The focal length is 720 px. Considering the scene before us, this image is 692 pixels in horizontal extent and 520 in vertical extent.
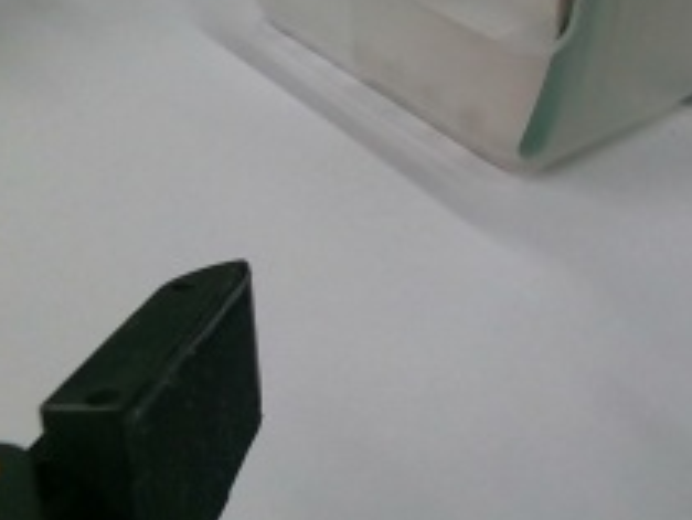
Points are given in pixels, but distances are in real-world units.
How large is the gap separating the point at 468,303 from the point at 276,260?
6.5 cm

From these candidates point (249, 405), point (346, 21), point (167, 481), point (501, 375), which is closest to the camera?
point (167, 481)

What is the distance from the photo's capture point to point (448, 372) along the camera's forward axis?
19.6 cm

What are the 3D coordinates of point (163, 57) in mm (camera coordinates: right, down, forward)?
(-87, -99, 365)

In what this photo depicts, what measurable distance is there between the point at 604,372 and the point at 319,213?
0.11 metres

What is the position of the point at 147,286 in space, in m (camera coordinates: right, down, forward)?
(-0.061, 0.008, 0.236)

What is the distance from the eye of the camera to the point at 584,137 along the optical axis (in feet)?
0.83

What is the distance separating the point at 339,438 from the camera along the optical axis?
7.25 inches

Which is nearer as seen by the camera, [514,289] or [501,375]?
[501,375]

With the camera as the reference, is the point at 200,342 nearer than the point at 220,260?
Yes

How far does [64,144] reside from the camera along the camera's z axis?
308 millimetres

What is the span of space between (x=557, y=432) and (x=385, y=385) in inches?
1.86

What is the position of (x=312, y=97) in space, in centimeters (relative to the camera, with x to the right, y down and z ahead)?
(-1.4, -7.2, 32.2)

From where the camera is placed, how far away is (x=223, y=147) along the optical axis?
0.30 metres

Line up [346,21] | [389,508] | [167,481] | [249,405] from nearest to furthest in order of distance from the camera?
[167,481]
[249,405]
[389,508]
[346,21]

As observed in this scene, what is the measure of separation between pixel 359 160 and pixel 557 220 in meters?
0.08

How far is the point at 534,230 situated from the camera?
9.41 inches

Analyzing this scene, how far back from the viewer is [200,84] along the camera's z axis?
34.2 centimetres

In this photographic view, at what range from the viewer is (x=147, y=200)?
274 mm

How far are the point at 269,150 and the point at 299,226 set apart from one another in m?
0.05

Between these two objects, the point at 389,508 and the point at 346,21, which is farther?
the point at 346,21

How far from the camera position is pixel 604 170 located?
260 millimetres

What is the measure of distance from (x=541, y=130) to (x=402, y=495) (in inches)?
5.28
